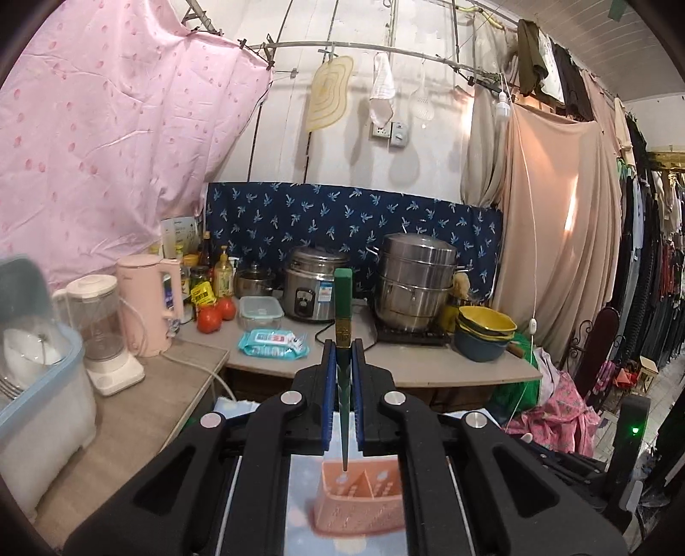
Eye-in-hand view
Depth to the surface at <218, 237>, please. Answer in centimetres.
117.1 centimetres
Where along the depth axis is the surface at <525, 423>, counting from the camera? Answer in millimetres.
788 millimetres
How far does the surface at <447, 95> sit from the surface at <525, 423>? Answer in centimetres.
166.9 centimetres
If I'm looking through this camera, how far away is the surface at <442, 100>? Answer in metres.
1.122 metres
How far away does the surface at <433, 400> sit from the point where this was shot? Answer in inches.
34.0 inches
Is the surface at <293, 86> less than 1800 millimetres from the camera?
yes
